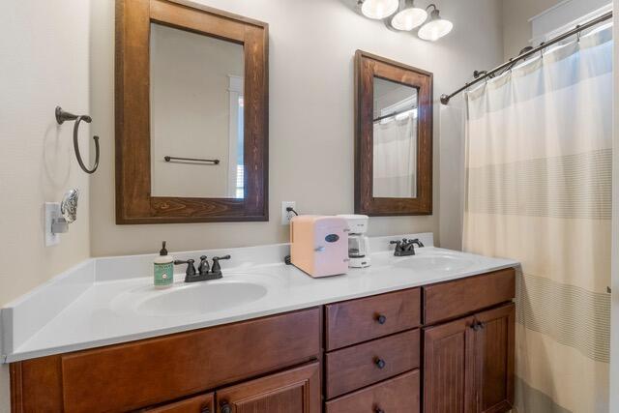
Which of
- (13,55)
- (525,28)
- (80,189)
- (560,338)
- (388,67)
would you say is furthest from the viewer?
(525,28)

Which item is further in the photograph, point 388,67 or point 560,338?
point 388,67

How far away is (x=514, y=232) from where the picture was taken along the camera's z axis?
1417 mm

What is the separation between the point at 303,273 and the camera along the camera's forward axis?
3.85 feet

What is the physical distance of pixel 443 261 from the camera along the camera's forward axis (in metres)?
1.56

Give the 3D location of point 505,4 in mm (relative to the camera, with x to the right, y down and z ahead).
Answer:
(1512, -1560, 2076)

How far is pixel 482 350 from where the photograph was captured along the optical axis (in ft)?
4.11

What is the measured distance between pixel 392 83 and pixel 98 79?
1.49 metres

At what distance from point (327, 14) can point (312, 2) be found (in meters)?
0.10

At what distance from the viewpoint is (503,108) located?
4.90 ft

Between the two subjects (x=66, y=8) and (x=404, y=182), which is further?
(x=404, y=182)

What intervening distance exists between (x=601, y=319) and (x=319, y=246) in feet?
3.91

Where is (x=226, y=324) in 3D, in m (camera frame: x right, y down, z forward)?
(-0.23, 0.32, 0.74)

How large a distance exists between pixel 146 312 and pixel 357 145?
126cm

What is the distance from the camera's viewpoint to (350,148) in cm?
155

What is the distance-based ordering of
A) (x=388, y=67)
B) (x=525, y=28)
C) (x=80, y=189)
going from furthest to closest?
(x=525, y=28)
(x=388, y=67)
(x=80, y=189)

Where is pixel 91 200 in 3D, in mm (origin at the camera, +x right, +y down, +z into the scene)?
(-850, -23, 1048)

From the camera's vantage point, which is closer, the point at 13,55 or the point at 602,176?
the point at 13,55

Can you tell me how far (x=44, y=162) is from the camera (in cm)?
73

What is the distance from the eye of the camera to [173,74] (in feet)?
3.84

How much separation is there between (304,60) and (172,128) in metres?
0.75

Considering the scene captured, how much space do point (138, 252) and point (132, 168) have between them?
1.13 feet

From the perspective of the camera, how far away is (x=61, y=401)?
597 mm
